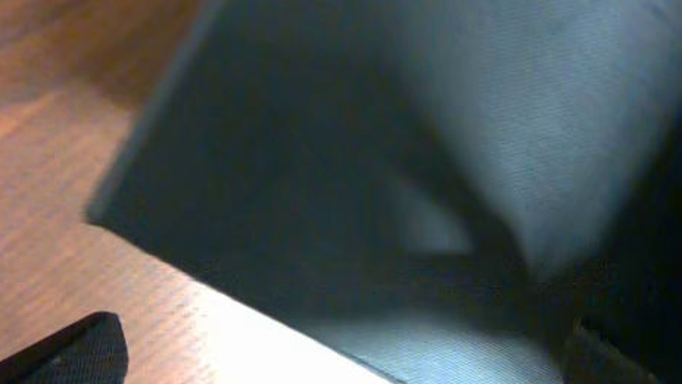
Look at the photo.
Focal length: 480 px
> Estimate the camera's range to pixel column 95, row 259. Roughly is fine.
about 181 mm
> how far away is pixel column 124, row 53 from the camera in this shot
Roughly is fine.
about 168 mm
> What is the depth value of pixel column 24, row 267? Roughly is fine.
about 177 mm
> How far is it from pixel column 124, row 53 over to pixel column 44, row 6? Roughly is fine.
about 29 mm
